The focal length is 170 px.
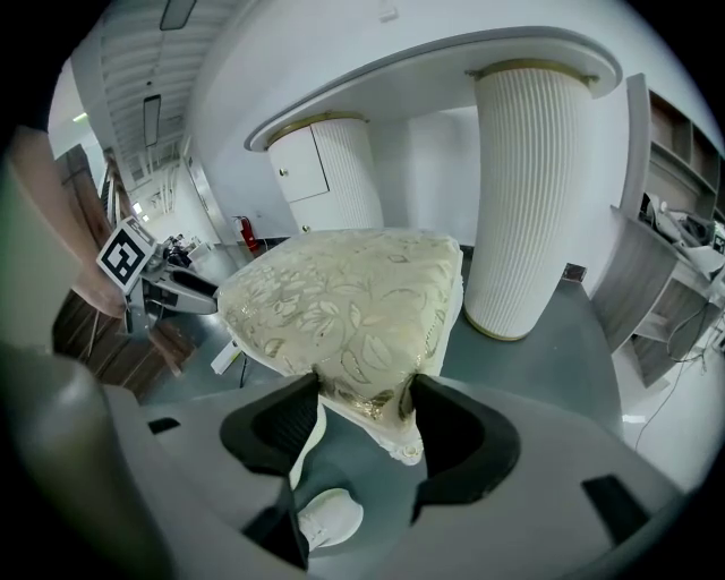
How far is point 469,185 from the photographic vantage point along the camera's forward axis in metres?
0.63

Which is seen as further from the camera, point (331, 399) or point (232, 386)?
point (232, 386)

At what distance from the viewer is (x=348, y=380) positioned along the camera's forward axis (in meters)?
0.10

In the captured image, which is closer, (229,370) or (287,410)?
(287,410)

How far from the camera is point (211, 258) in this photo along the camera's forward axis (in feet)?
9.31

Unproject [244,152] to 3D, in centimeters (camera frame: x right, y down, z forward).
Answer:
(-113.1, -131.3, 117.4)

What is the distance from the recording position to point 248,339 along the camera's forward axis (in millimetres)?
130

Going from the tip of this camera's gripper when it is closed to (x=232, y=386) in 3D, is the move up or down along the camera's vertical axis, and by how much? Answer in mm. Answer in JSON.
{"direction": "down", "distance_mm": 356}

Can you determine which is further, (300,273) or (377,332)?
(300,273)

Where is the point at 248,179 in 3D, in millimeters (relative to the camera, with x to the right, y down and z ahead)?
(-1166, -1128, 1385)

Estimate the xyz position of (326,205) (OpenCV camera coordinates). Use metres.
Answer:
(-0.126, -0.298, 0.566)

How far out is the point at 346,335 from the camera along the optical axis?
0.370 ft

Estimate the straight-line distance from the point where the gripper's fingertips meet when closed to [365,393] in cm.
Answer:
1.9

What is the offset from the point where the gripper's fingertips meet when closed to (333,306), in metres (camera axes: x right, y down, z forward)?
(-0.015, -0.040, 0.023)

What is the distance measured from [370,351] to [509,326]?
54.0cm

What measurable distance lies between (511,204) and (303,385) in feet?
1.54

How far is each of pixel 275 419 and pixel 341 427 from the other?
48.5 centimetres

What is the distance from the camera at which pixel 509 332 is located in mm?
425

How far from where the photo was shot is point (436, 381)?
0.08 metres

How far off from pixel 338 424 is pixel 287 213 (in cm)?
159.4

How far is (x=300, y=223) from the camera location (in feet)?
2.11

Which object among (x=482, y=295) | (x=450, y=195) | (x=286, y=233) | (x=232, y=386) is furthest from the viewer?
(x=286, y=233)

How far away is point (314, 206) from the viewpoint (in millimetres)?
574

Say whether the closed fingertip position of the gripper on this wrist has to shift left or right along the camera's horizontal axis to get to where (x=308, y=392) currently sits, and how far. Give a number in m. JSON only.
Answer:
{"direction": "left", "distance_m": 0.024}

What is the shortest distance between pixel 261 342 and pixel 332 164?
57.7 cm

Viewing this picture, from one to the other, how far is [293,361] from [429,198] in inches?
36.20

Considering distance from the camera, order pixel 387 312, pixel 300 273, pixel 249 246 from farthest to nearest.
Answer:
1. pixel 249 246
2. pixel 300 273
3. pixel 387 312
